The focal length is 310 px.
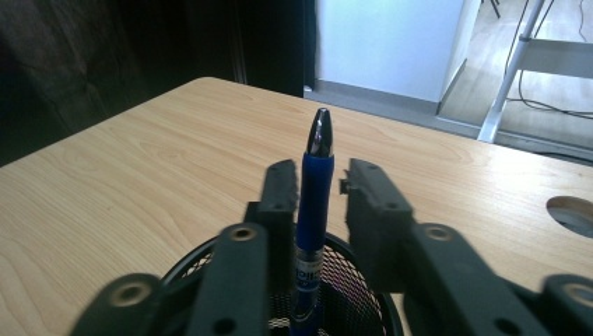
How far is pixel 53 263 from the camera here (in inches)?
9.57

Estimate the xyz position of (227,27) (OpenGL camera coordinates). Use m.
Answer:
(-0.319, 0.652, -1.408)

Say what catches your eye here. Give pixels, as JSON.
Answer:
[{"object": "blue pen", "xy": [313, 188]}, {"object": "cup", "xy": [348, 287]}]

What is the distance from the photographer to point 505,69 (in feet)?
6.739

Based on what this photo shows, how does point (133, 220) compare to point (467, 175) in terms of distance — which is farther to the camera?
point (467, 175)

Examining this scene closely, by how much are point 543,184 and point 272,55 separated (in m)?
1.285

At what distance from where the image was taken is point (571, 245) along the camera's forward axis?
0.765 ft

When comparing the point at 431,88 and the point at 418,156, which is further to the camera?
the point at 431,88

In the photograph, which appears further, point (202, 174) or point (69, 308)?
point (202, 174)

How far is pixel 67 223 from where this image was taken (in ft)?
0.915

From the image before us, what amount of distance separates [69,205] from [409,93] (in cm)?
168.0

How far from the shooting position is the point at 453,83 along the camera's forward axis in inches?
75.37

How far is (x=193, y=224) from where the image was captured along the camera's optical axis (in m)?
0.269

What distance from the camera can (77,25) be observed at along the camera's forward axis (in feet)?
3.119

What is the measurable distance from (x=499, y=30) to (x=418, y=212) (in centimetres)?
348.0

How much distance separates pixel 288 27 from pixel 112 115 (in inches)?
31.06

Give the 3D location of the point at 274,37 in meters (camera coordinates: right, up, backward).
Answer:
(-0.094, 0.581, -1.351)

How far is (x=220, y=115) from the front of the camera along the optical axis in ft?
1.420
